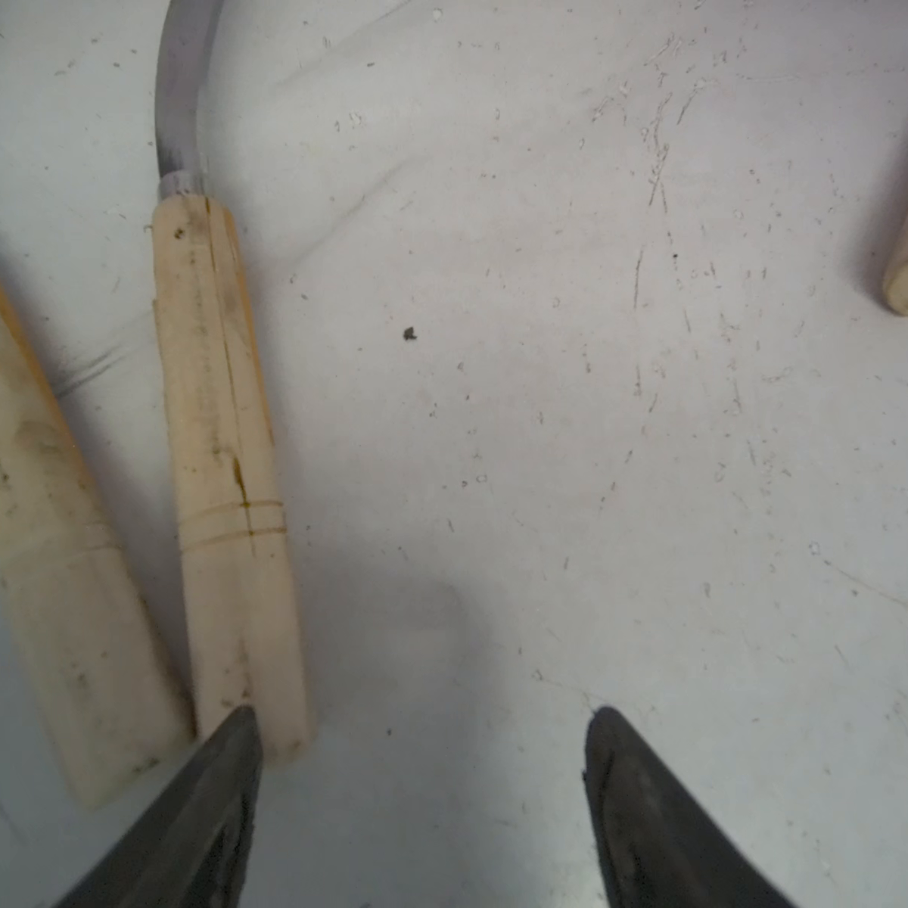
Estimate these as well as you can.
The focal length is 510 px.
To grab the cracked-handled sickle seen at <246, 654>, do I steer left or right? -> left
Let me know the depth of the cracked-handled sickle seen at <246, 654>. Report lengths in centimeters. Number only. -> 10.8
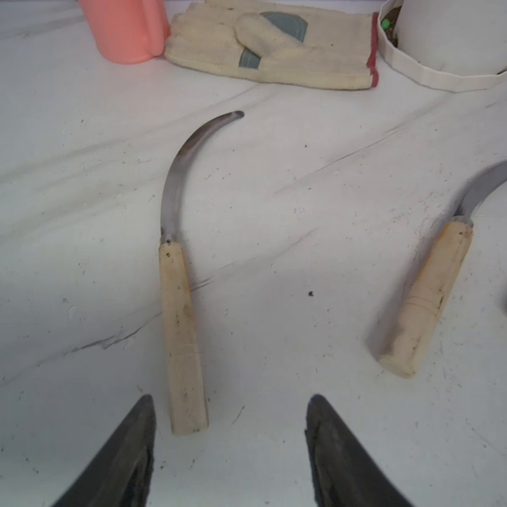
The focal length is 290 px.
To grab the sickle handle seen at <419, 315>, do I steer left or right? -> right
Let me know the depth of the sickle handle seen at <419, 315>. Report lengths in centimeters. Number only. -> 19.7
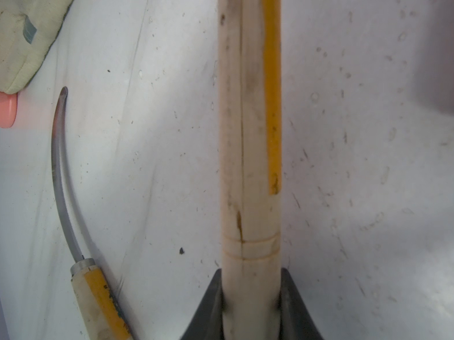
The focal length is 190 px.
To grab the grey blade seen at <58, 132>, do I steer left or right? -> left
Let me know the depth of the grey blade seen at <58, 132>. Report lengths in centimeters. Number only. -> 19.8
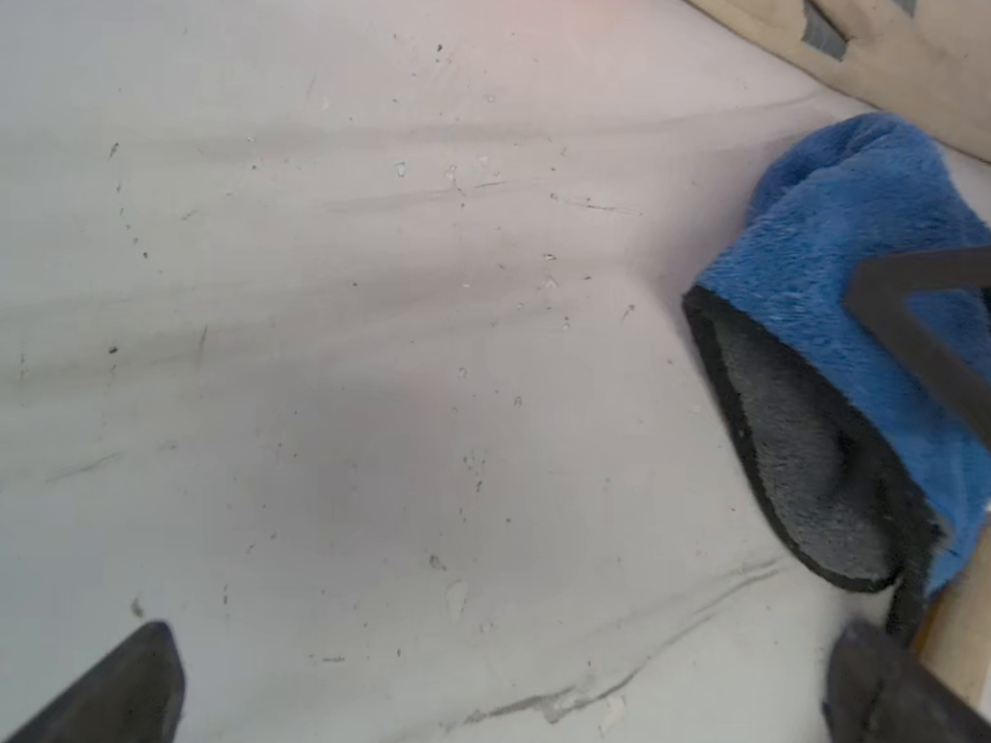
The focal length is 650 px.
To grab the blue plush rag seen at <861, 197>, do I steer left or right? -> right
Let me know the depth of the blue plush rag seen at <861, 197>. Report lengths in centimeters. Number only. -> 22.1
